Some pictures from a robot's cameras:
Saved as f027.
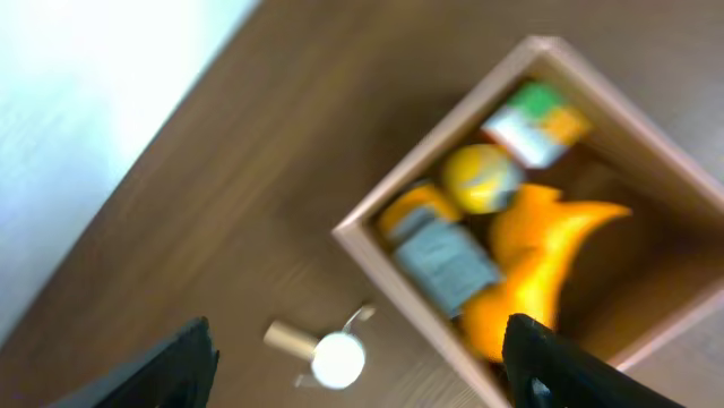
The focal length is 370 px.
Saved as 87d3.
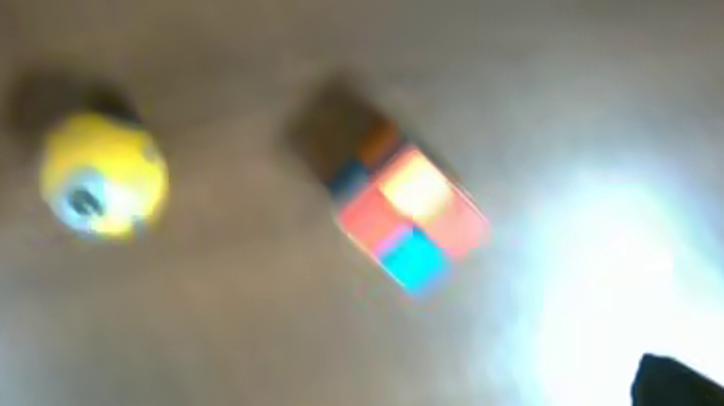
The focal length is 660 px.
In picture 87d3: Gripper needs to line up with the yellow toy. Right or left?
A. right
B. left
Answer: B
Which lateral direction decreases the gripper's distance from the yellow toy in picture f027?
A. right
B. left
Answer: A
